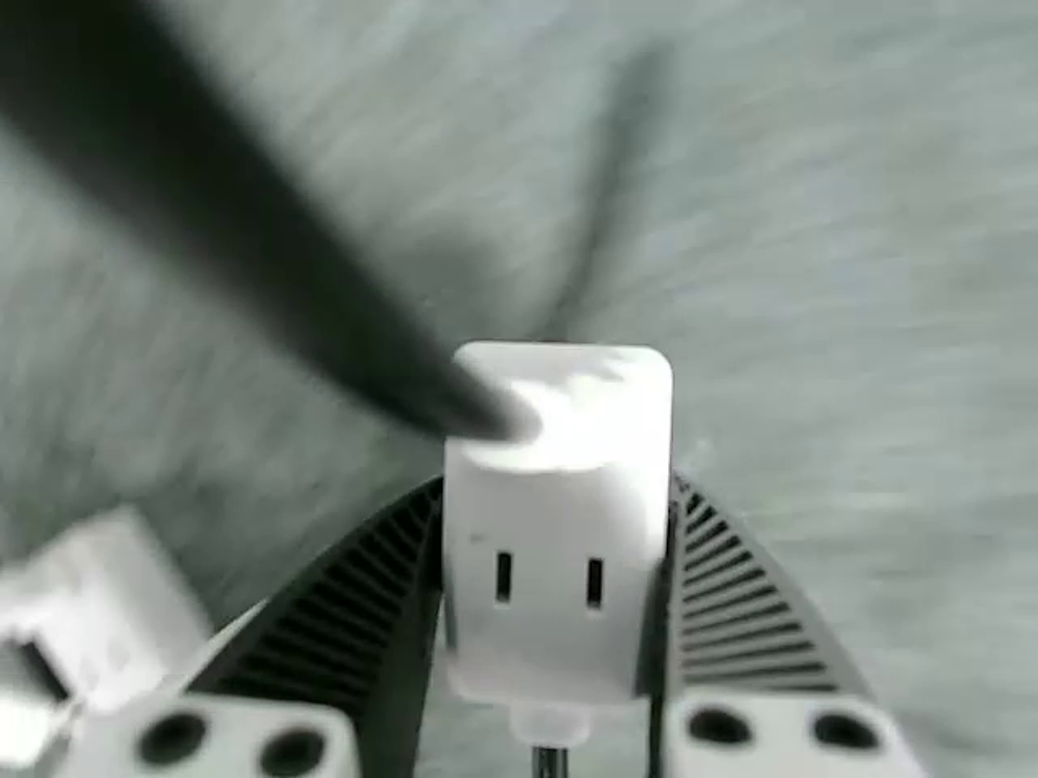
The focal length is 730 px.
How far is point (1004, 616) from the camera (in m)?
0.140
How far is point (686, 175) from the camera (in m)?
0.145
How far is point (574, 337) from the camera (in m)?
0.154
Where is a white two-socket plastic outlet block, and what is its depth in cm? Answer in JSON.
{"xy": [553, 514], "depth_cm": 10.4}
